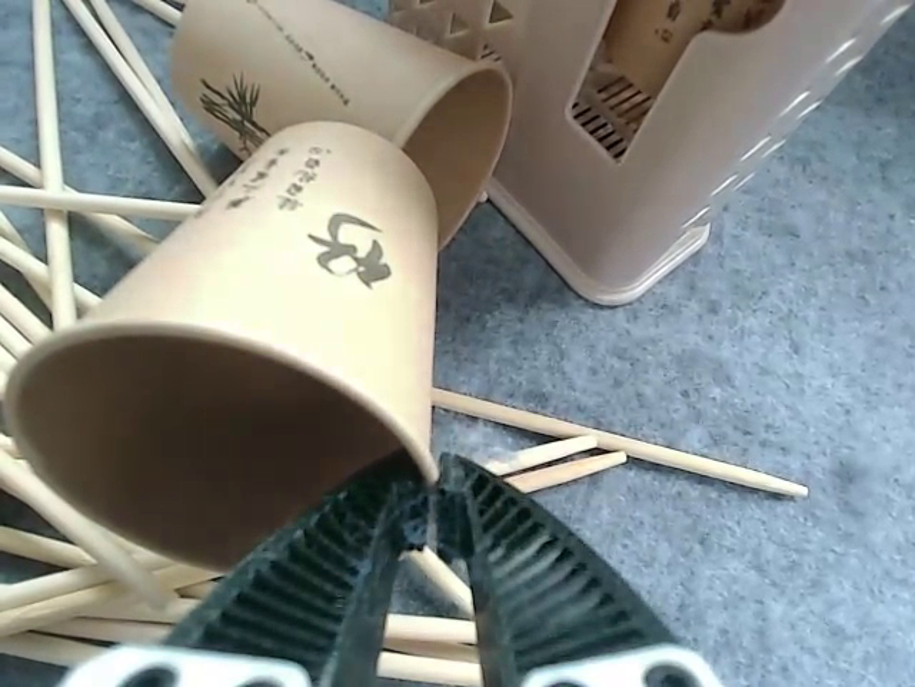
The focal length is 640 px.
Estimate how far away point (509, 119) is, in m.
0.214
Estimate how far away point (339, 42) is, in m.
0.173
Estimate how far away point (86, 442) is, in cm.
12.0
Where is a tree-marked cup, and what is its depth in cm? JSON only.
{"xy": [358, 86], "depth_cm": 16.7}
